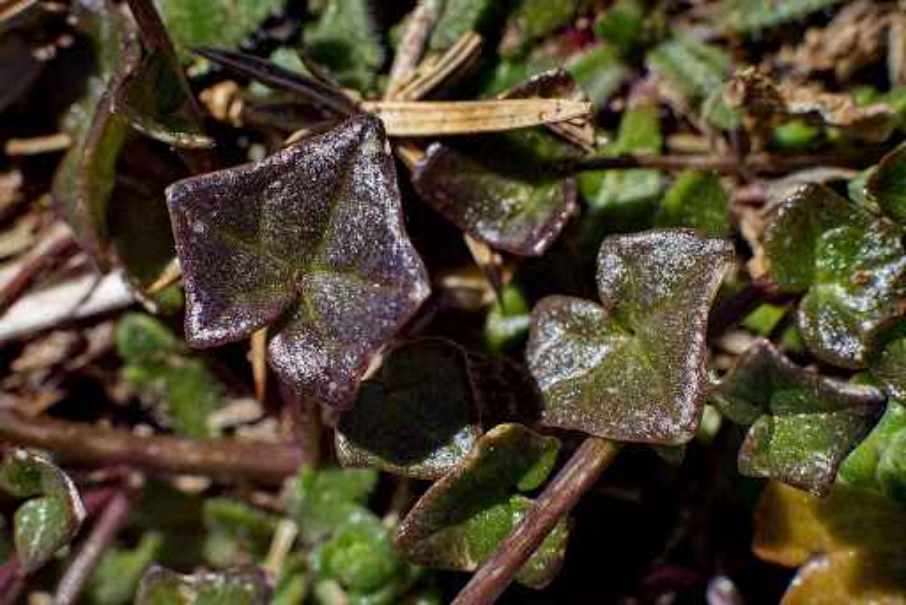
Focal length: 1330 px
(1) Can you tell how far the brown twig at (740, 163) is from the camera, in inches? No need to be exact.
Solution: Approximately 3 in.
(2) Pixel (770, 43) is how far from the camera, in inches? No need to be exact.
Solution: It's 3 in away.
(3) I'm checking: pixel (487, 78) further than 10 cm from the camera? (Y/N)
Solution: N
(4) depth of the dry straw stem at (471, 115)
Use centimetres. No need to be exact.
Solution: Depth: 7 cm.
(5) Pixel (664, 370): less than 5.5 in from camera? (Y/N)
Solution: Y
